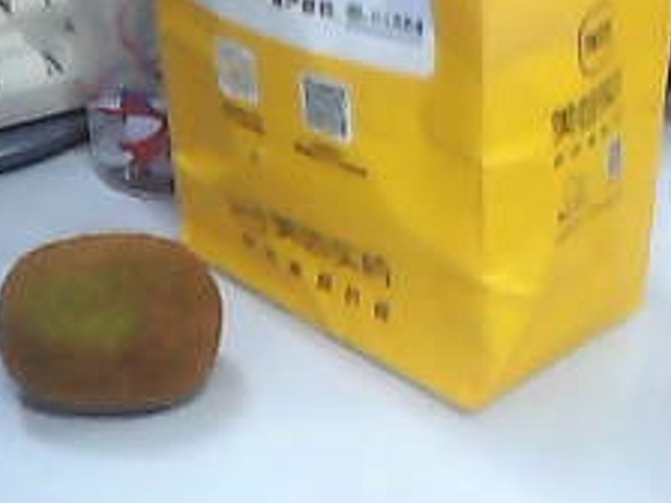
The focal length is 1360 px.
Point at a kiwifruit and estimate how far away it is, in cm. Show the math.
Position in the image: (106, 318)
Endpoints: (107, 235), (107, 411)
Span in pixels = 411 − 235 = 176 px
True span ≈ 5.6 cm
Depth = focal length × true span ÷ span in pixels = 1360 × 5.6 ÷ 176 = 43.3 cm
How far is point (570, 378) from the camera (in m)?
0.455
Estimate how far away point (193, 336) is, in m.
0.423
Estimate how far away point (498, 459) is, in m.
0.420
